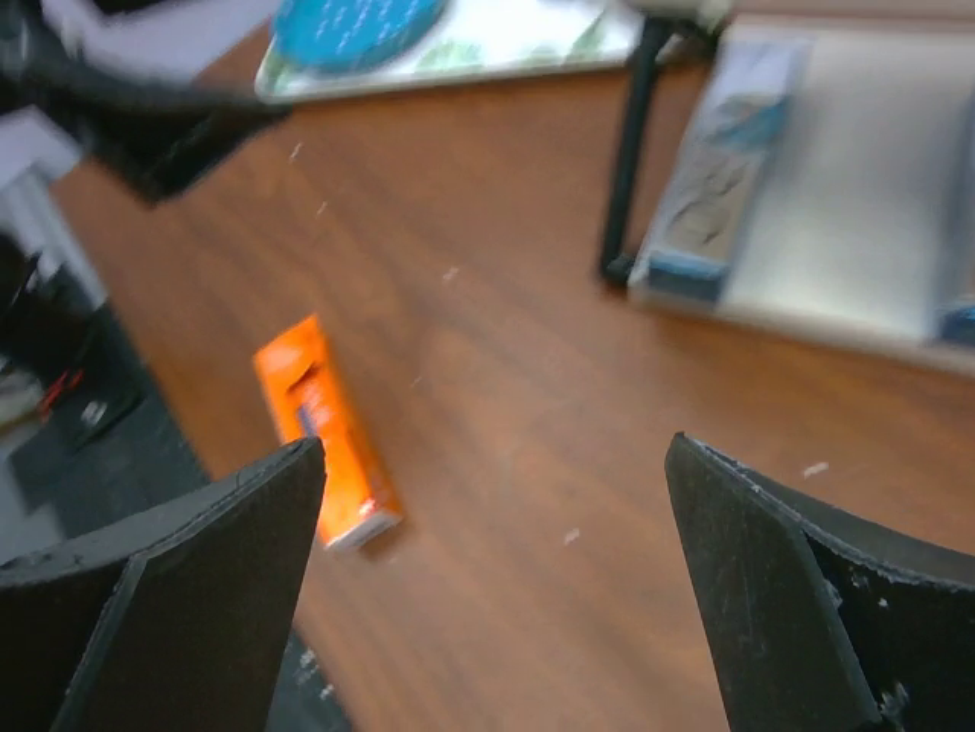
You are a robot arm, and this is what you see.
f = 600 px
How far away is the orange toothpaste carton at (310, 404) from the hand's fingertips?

roughly 272 mm

